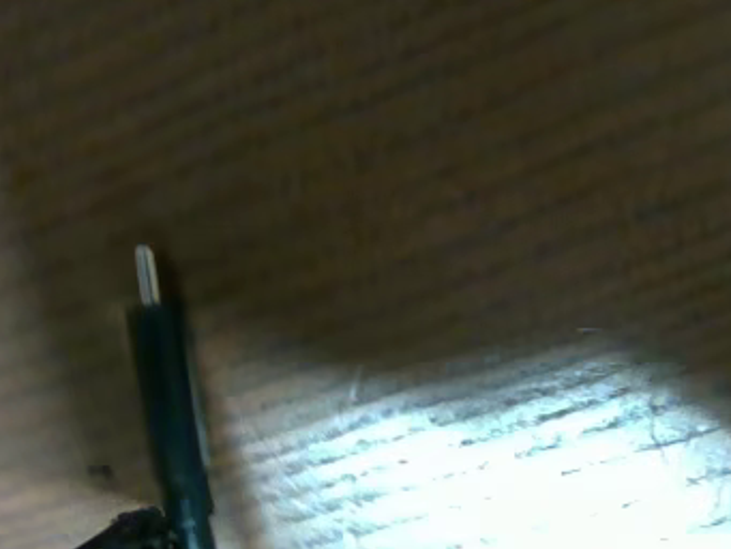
Prompt: The spot at (597, 286) is less than 0.051 m from camera, true? Return a boolean.
Response: false

Prompt: What's the straight distance from the spot at (350, 63) over to the spot at (22, 73)?
Response: 0.040 m

Prompt: what depth is the spot at (230, 339) at
Response: 0.101 m

